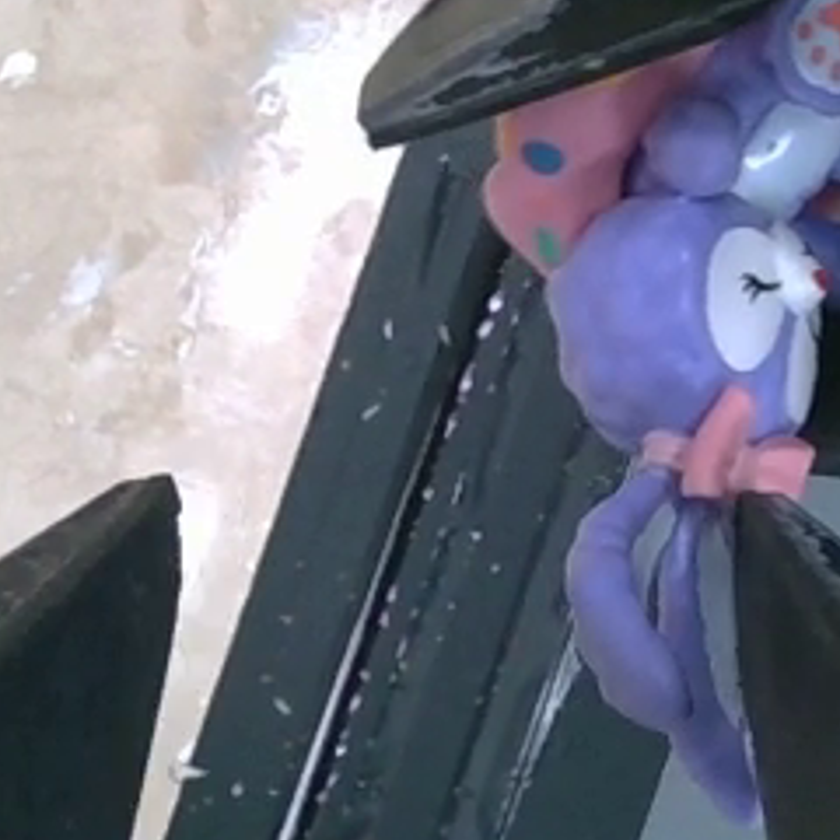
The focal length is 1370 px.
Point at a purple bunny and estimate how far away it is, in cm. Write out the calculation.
Position in the image: (687, 302)
Edges: (653, 726), (694, 199)
Span in pixels = sqrt((694 - 653)**2 + (726 - 199)**2) = 529 px
Physical span ~ 5.5 cm
Distance = focal length * physical span / span in pixels = 1370 * 5.5 / 529 = 14.2 cm
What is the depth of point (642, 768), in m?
0.443
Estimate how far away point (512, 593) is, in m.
0.425
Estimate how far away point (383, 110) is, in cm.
14.7
